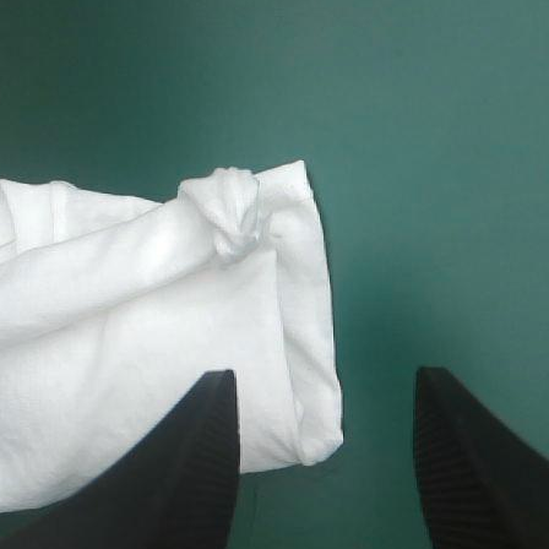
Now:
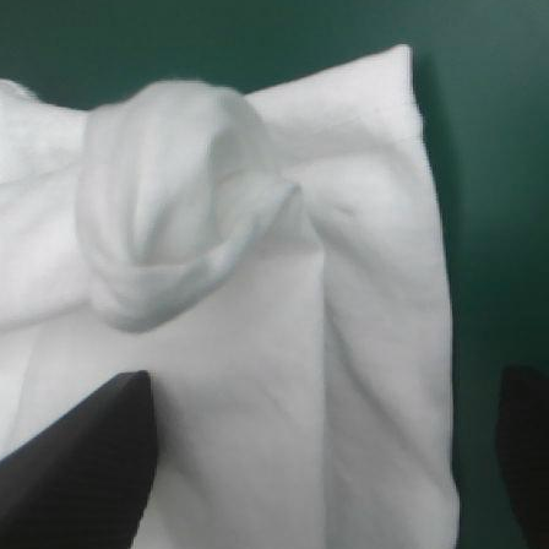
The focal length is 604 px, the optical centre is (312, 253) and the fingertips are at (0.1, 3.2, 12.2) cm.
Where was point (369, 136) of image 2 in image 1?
[288, 199]
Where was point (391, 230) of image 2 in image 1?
[300, 243]
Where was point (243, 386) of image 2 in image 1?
[245, 316]
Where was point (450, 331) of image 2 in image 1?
[330, 297]
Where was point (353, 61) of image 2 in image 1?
[278, 166]
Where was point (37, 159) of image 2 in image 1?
[89, 223]
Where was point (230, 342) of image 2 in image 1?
[237, 294]
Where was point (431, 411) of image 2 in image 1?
[323, 340]
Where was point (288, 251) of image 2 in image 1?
[261, 249]
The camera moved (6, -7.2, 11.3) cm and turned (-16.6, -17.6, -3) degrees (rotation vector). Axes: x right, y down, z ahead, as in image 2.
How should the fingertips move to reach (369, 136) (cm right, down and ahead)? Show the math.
Same point in image 1: (288, 199)
Lens distortion: small
Without the rotation = (288, 199) rotated by (16.6, 17.6, 3) degrees = (492, 9)
Shift in y = 9 - 136 = -127 px
Pixels from centre = 9 - 253 = -244 px
Depth = (focal length * move down - pixels from centre * move ahead) / shift = (604 * (-7.2) - (-244) * 11.3) / (-127) = (-4348.8 - (-2757.2)) / (-127) = -1591.6 / (-127) = 12.5 cm
Right of the camera = (x - centre x) * depth / focal length = (369 - 312) * 12.5 / 604 = 1.2 cm
Down from the camera = (y - centre y) * depth / focal length = (136 - 253) * 12.5 / 604 = -2.4 cm
Offset = (right, down, depth) - fingertips = (1.2, -2.4, 12.5) - (0.1, 3.2, 12.2) = (1.1, -5.6, 0.3) cm
Would closing now pinch that exact spot? no
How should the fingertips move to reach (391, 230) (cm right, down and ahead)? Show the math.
Same point in image 1: (300, 243)
Lens distortion: small
Without the rotation = (300, 243) rotated by (16.6, 17.6, 3) degrees = (502, 61)
Shift in y = 61 - 230 = -169 px
Pixels from centre = 61 - 253 = -192 px
Depth = (focal length * move down - pixels from centre * move ahead) / shift = (604 * (-7.2) - (-192) * 11.3) / (-169) = (-4348.8 - (-2169.6)) / (-169) = -2179.2 / (-169) = 12.9 cm
Right of the camera = (x - centre x) * depth / focal length = (391 - 312) * 12.9 / 604 = 1.7 cm
Down from the camera = (y - centre y) * depth / focal length = (230 - 253) * 12.9 / 604 = -0.5 cm
Offset = (right, down, depth) - fingertips = (1.7, -0.5, 12.9) - (0.1, 3.2, 12.2) = (1.6, -3.7, 0.7) cm
Would closing now pinch that exact spot? no
